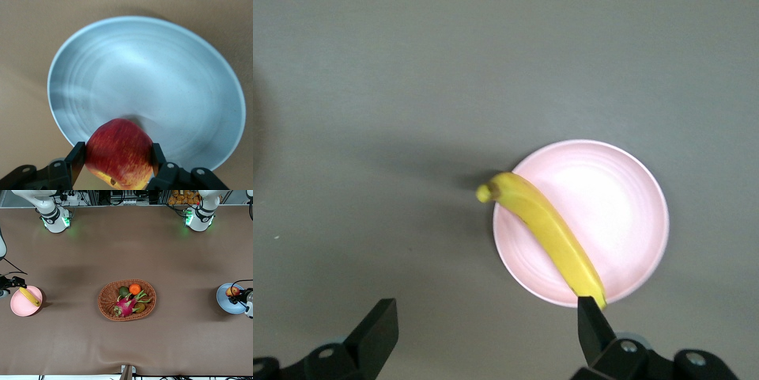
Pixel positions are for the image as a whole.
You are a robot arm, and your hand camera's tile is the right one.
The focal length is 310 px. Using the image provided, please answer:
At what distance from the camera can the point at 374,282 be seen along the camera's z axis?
0.41 metres

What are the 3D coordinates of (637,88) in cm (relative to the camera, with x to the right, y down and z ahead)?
(14.6, -11.6, 34.2)

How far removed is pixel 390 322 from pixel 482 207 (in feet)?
0.81

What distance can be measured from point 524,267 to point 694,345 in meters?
0.24

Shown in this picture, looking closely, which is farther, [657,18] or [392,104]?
[392,104]

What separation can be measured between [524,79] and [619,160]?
14.3 cm

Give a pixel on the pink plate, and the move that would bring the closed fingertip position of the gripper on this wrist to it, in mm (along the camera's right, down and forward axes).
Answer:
(616,197), offset (136, -52, 189)

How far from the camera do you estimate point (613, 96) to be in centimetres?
34.6

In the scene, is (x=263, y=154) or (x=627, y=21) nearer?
(x=627, y=21)

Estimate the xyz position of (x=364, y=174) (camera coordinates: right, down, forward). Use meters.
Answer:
(-0.185, -0.021, 0.391)

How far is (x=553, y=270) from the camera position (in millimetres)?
372

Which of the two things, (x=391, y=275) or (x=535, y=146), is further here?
(x=391, y=275)

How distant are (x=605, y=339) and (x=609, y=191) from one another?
260 mm

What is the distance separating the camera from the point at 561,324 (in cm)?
39.5

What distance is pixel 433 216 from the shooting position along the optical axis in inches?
15.36

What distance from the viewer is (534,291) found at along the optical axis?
36.8 centimetres

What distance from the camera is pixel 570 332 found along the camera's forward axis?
1.297ft

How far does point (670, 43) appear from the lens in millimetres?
332
